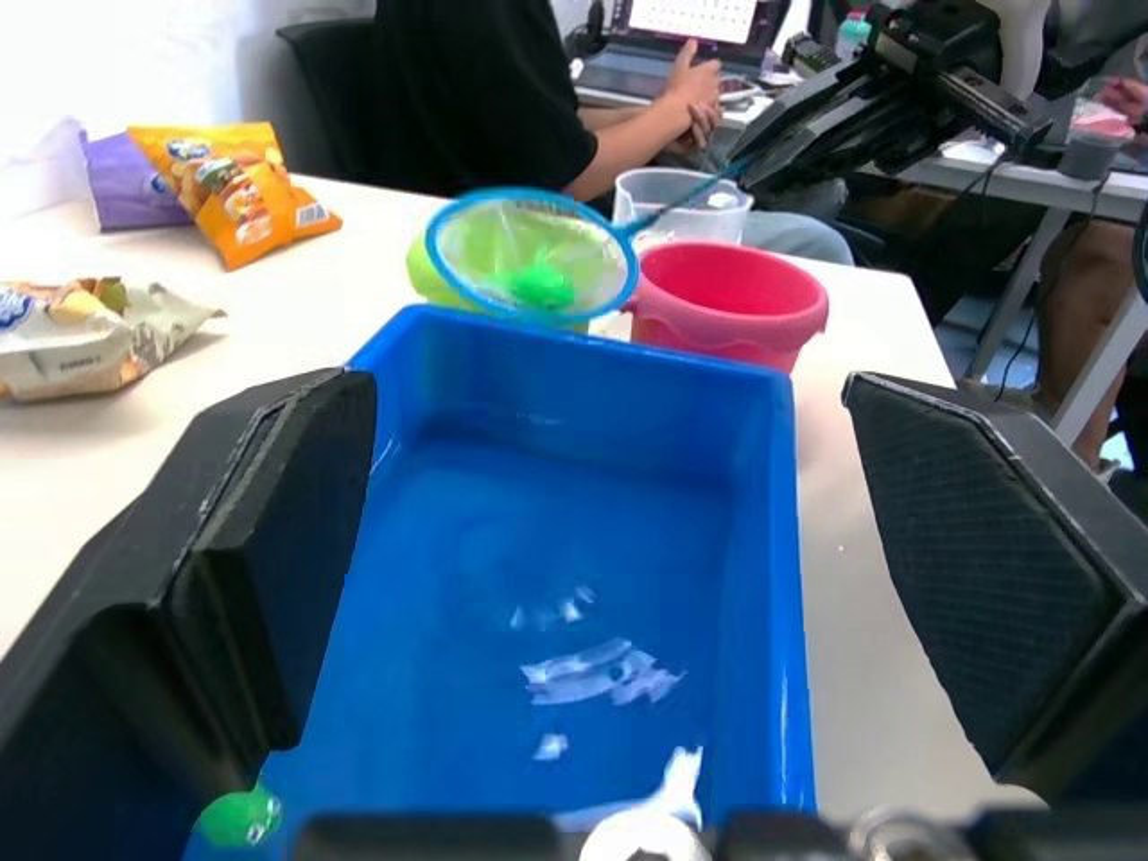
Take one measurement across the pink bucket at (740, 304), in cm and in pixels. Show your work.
Real span ≈ 9.7 cm
Edge pixels: (640, 284), (826, 322)
Span in pixels = √((826 − 640)² + (322 − 284)²) = 190 px
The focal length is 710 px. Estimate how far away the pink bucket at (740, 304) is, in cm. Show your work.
Depth = focal length × real span / span in pixels = 710 × 9.7 / 190 = 36.2 cm
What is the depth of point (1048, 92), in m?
0.29
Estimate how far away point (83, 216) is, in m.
0.67
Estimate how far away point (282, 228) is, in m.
0.60
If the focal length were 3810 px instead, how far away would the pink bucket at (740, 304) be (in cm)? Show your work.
Depth = focal length × real span / span in pixels = 3810 × 9.7 / 190 = 194.5 cm
